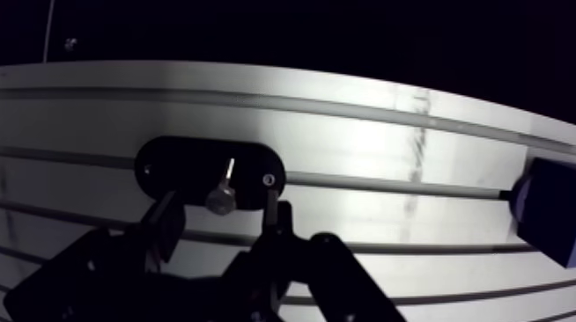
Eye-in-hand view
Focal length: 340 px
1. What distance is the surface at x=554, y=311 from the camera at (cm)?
27.9 cm
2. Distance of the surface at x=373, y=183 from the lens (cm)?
24.1 cm
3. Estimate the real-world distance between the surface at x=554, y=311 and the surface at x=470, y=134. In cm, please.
27.0 cm
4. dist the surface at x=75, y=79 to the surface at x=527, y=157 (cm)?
37.0 cm
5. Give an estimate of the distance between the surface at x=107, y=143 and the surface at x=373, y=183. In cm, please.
19.7 cm
